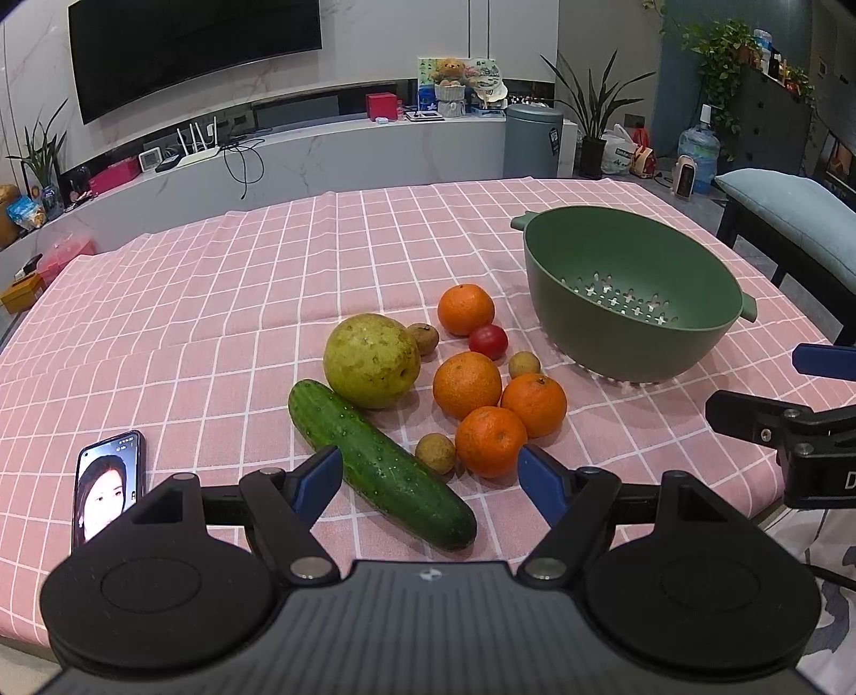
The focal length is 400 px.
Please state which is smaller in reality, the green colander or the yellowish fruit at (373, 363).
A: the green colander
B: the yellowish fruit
B
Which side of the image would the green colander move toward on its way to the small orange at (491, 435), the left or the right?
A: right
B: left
B
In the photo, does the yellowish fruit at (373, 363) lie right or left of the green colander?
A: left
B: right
A
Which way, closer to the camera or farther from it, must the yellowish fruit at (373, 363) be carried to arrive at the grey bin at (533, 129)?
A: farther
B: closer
A
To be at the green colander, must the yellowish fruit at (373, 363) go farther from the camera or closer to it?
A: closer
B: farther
B
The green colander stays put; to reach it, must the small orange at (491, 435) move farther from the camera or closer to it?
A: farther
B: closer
A
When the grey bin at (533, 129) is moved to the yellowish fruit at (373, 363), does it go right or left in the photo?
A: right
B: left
B
